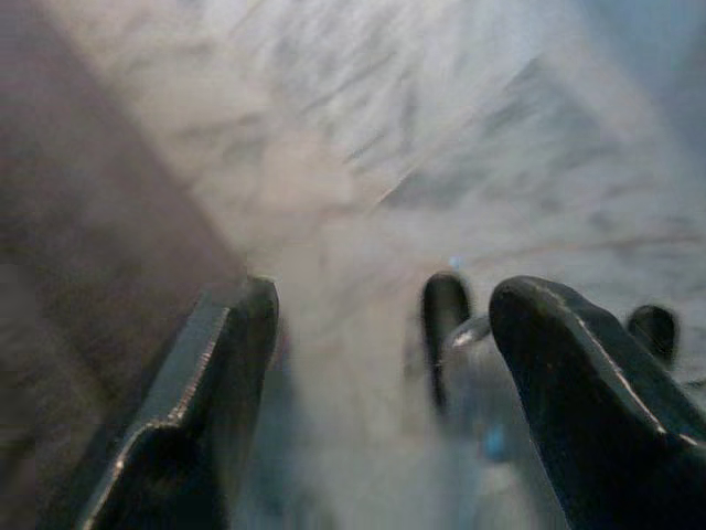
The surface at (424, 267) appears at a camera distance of 627 mm.
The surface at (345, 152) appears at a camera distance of 630 mm.
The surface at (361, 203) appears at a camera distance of 631 mm.
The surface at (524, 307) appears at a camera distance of 90 mm.
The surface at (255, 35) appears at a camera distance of 634 mm.
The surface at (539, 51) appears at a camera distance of 597 mm.
